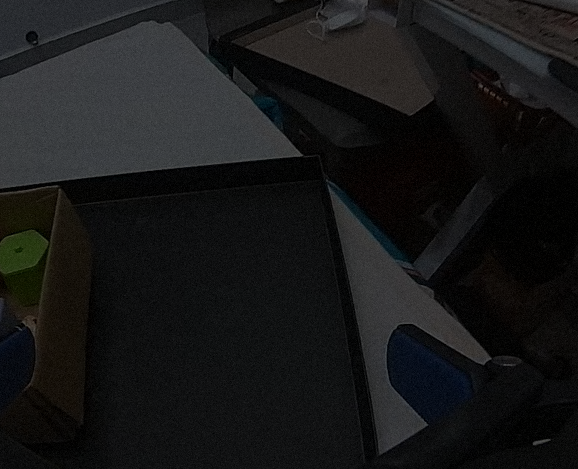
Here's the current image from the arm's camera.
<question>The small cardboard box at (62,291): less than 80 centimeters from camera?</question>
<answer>yep</answer>
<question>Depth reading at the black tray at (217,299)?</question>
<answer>Roughly 46.2 centimeters from the viewpoint.</answer>
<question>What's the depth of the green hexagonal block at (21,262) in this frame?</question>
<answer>Around 41.4 centimeters.</answer>
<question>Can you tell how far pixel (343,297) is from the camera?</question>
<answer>45.6 centimeters, roughly.</answer>
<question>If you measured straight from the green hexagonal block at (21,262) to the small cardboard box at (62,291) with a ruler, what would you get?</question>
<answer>It comes to 6.2 centimeters.</answer>
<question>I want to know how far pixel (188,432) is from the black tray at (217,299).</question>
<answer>Roughly 12.1 centimeters.</answer>
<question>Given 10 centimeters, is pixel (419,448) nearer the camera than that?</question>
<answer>yep</answer>
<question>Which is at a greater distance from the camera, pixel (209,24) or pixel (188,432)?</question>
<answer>Pixel (209,24) lies farther out.</answer>
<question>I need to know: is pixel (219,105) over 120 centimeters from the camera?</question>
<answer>nope</answer>
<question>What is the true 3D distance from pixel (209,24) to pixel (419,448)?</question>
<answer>They're about 89.3 centimeters apart.</answer>
